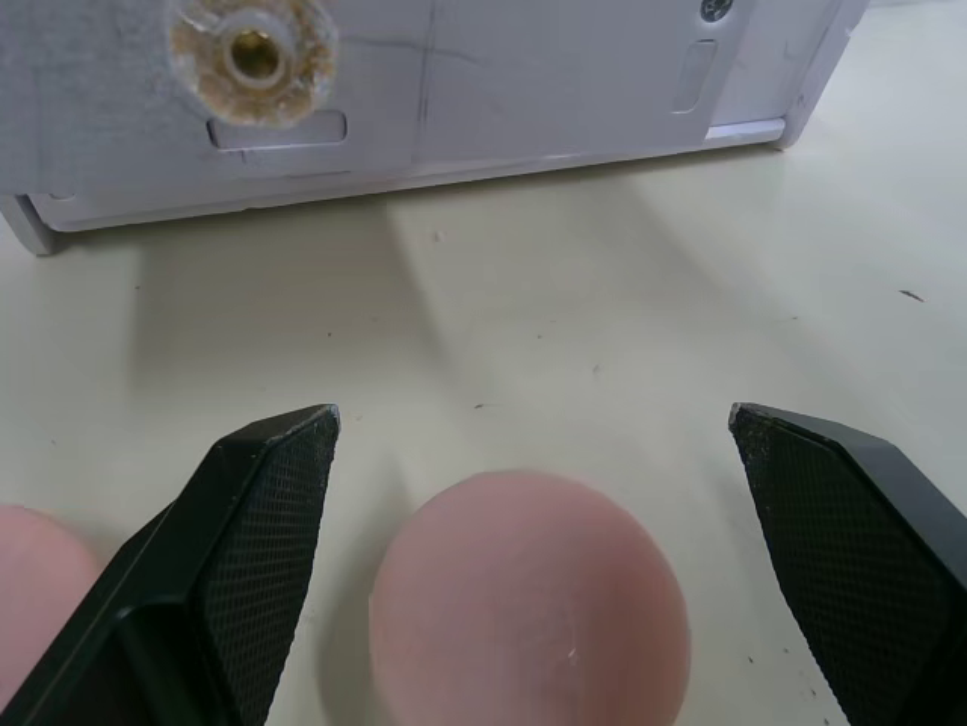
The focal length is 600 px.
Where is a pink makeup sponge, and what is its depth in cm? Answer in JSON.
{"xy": [529, 596], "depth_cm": 9.8}
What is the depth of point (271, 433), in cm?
7.9
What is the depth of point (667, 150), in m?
0.23
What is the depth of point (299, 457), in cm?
8.2
